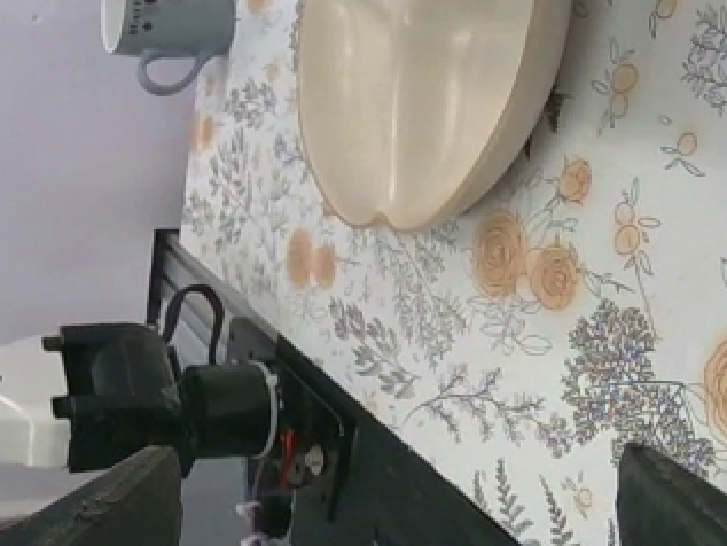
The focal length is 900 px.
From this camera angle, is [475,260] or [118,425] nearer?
[475,260]

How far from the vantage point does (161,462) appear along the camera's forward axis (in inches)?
5.37

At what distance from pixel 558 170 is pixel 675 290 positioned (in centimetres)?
8.1

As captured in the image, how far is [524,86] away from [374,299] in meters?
0.190

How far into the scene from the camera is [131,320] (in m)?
0.876

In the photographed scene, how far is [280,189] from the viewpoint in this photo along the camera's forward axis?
62.8 centimetres

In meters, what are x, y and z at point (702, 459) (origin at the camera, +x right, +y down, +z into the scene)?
(0.116, 0.064, 0.298)

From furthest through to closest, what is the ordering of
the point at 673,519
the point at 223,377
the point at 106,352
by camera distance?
the point at 223,377
the point at 106,352
the point at 673,519

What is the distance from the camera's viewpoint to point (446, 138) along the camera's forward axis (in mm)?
406

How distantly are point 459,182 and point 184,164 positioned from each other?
0.527 m

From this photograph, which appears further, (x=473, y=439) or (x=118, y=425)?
(x=118, y=425)

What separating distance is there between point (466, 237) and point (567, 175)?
2.90 inches

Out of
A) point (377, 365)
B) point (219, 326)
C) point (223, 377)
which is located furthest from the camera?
point (219, 326)

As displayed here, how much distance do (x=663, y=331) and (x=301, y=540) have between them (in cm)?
33.8

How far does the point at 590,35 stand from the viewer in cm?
35.9

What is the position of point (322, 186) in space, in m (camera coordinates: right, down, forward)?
(-0.021, -0.044, 0.481)

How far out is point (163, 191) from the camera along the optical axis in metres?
0.853

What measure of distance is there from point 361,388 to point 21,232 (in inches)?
16.96

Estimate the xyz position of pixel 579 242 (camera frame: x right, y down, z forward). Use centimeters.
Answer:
(8.6, -1.2, 35.9)

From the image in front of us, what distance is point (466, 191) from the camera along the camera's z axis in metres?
0.372

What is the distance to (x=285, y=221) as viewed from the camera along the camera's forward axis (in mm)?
618

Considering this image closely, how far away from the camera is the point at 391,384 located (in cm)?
48.3
